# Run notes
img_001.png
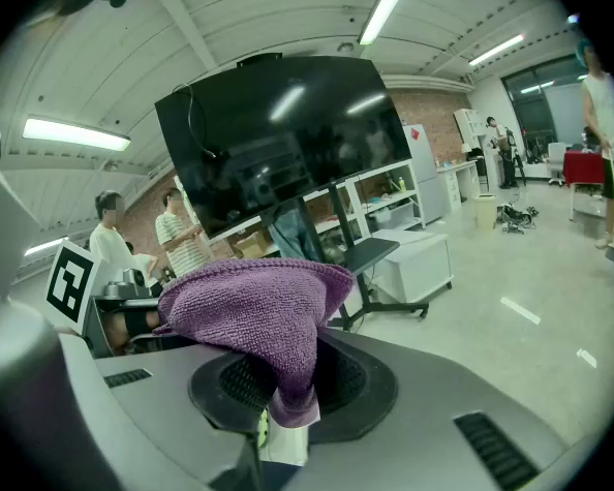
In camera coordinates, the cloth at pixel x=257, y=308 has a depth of 0.070 meters.
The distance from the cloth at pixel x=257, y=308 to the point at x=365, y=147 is 0.907 meters.
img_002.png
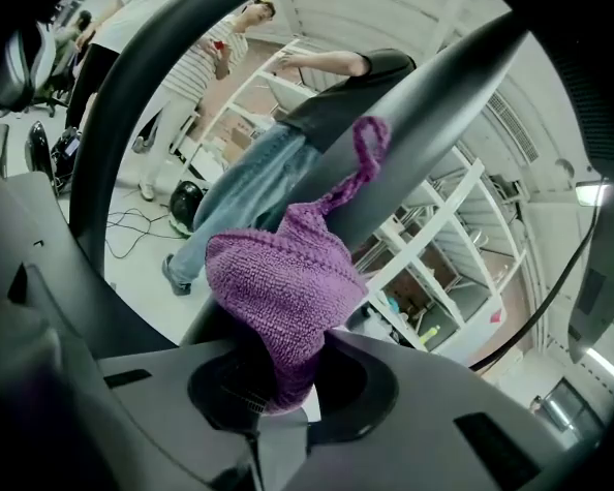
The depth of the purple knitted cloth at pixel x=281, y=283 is 0.073 meters.
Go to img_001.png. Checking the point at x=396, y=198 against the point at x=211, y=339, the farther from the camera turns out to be the point at x=396, y=198.
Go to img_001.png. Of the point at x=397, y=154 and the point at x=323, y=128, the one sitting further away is the point at x=397, y=154.
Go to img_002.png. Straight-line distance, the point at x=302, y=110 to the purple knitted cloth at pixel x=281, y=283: 0.539 meters.
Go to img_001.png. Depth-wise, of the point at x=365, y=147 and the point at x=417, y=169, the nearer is the point at x=365, y=147.
